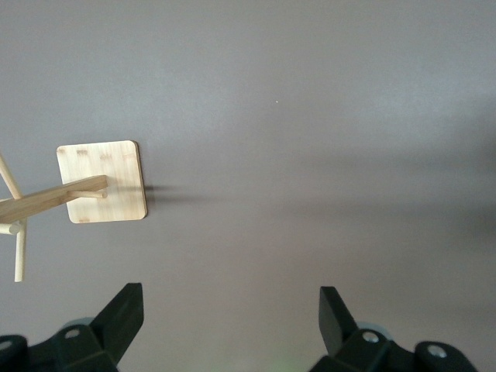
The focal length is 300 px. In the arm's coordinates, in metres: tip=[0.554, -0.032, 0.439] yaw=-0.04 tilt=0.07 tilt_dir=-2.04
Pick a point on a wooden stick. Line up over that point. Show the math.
Wooden stick: pixel (14, 209)
Going straight down, the gripper lands at: (251, 186)
Gap right in the picture ≈ -0.286 m
Gap up in the picture ≈ 0.013 m (measured in the arm's xy plane; from this camera angle, the point appears below the landing spot)
Picture right, in the arm's axes = (cos(yaw), sin(yaw)) = (cos(-0.04), sin(-0.04)) = (0.999, -0.040)
Picture up, in the arm's axes = (-sin(yaw), cos(yaw)) = (0.040, 0.999)
Move = gap right × picture right + gap up × picture up = -0.286 × (0.999, -0.040) + 0.013 × (0.040, 0.999) = (-0.285, 0.024) m
New position = tip + move = (0.554, -0.032) + (-0.285, 0.024) = (0.269, -0.008) m
Distance to move = √((-0.285)² + 0.024²) = 0.286 m
Lined up before the move (within 0.02 m)? 0.286 ≥ 0.02, so no
